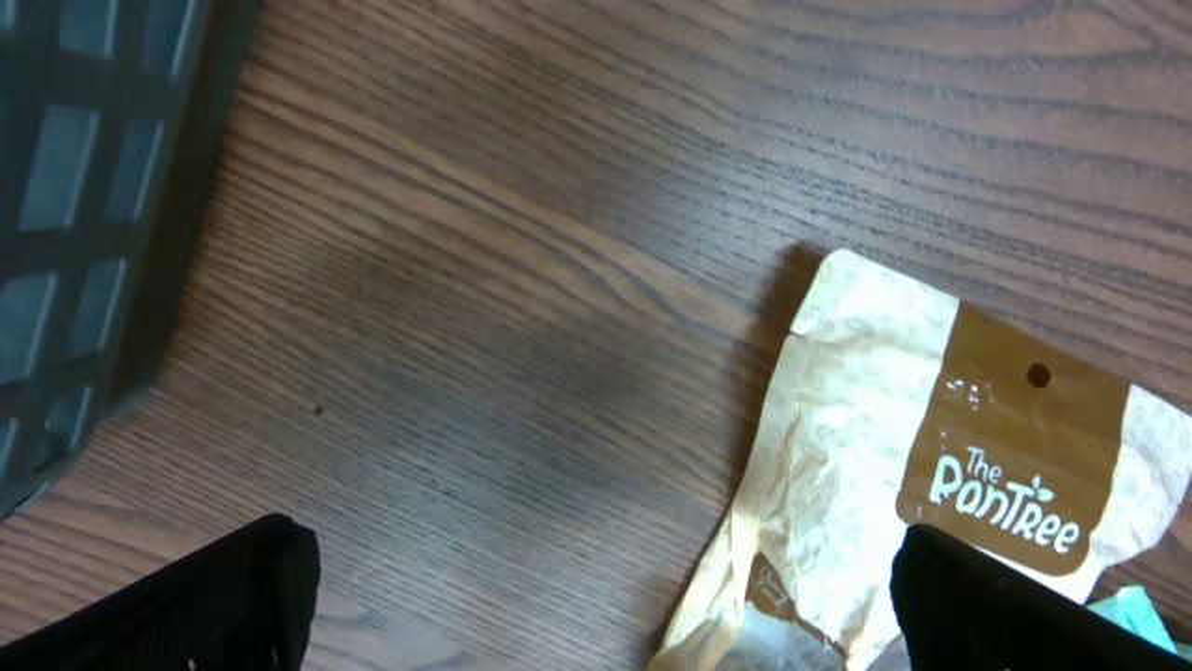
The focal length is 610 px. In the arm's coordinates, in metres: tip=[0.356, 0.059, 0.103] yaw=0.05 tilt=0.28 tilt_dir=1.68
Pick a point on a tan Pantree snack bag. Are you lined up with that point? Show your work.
Tan Pantree snack bag: at (941, 425)
Spot straight below the gripper: (601, 376)
Error right in the image ≈ 0.099 m
Error up in the image ≈ -0.004 m
Image right, in the arm's axes = (cos(yaw), sin(yaw)) = (cos(0.05), sin(0.05)) = (0.999, 0.050)
Image up, in the arm's axes = (-sin(yaw), cos(yaw)) = (-0.050, 0.999)
Move = error right × image right + error up × image up = 0.099 × (0.999, 0.050) + (-0.004) × (-0.050, 0.999) = (0.099, 0.001) m
Target = tip + move = (0.356, 0.059) + (0.099, 0.001) = (0.455, 0.060) m
Length of the move = √(0.099² + 0.001²) = 0.099 m
Lined up (within 0.02 m)? 0.099 ≥ 0.02, so no
